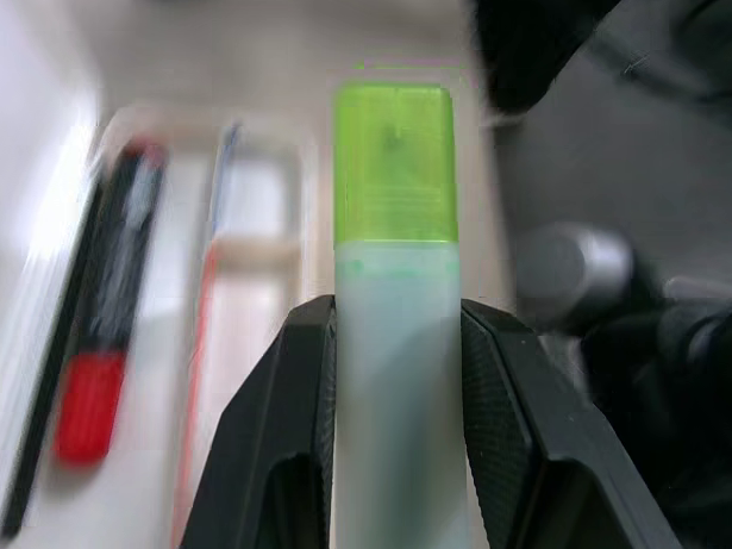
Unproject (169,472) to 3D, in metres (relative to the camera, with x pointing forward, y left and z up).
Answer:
(0.161, 0.068, -0.069)

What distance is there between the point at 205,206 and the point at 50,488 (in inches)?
4.64

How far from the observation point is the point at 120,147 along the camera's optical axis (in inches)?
8.07

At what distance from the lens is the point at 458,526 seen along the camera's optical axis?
0.08 meters

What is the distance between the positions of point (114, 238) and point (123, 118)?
0.06m

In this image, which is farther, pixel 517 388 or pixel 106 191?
pixel 106 191

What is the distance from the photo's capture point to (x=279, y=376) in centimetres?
6.6

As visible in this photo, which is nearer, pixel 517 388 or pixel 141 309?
pixel 517 388

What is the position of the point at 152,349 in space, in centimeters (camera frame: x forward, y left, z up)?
(17.7, 8.1, -2.9)

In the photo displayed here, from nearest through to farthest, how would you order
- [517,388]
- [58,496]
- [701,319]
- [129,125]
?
1. [517,388]
2. [58,496]
3. [129,125]
4. [701,319]

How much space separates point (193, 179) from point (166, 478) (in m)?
0.12

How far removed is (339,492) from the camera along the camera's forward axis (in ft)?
0.28

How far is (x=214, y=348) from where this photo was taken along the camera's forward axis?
0.18 meters

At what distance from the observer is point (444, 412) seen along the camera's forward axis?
85 millimetres

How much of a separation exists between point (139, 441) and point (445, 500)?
12.5 cm

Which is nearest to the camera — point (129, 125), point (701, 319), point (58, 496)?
point (58, 496)

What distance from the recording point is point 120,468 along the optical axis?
15.8 centimetres

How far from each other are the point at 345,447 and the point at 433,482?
1.7 cm

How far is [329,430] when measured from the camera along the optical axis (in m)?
0.07

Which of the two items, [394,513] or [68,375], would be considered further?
[68,375]

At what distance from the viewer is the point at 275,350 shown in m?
0.07

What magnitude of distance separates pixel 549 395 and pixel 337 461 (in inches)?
1.65

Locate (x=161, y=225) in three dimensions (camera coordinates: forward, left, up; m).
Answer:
(0.197, 0.086, 0.020)
